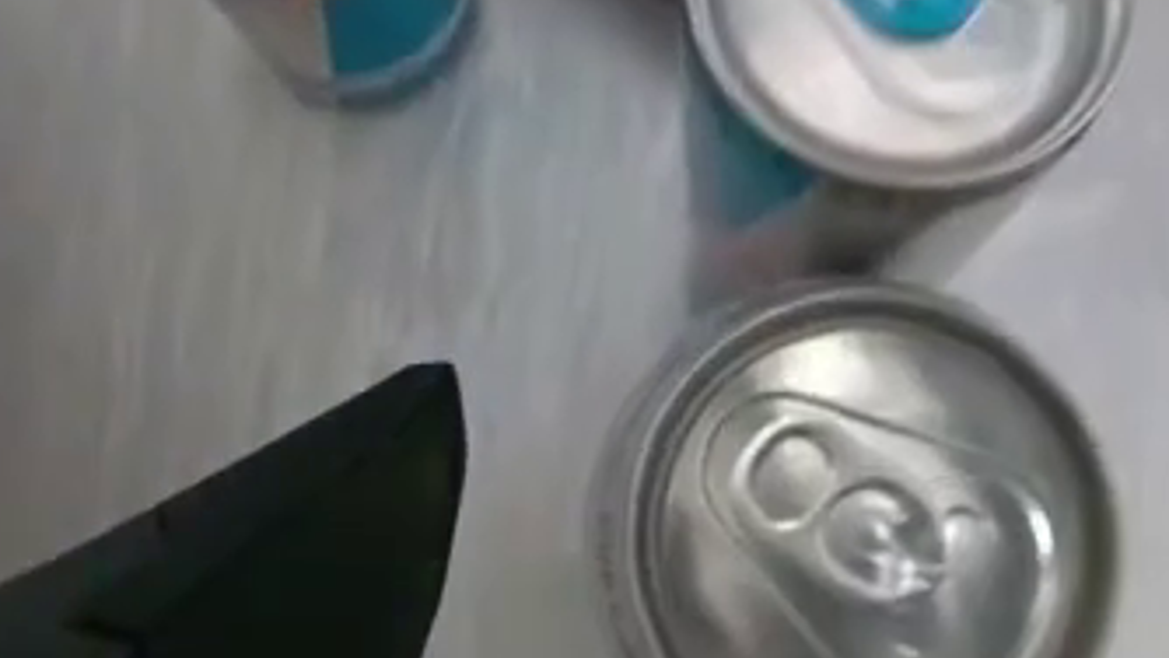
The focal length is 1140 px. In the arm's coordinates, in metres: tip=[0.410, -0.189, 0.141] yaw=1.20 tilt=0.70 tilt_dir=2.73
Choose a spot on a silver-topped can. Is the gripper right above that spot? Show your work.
Silver-topped can: pixel (859, 526)
Going straight down, the gripper lands at: (810, 462)
Offset right in the picture ~ 0.006 m
Offset up in the picture ~ -0.006 m
Picture right, in the arm's axes = (cos(yaw), sin(yaw)) = (cos(1.20), sin(1.20)) = (0.362, 0.932)
Picture up, in the arm's axes = (-sin(yaw), cos(yaw)) = (-0.932, 0.362)
Move = offset right * picture right + offset up * picture up = 0.006 * (0.362, 0.932) + (-0.006) * (-0.932, 0.362) = (0.008, 0.003) m
Goal = tip + move = (0.410, -0.189) + (0.008, 0.003) = (0.418, -0.186) m
Length of the move = sqrt(0.008**2 + 0.003**2) = 0.009 m
Lined up (within 0.02 m)? 0.009 < 0.02, so yes
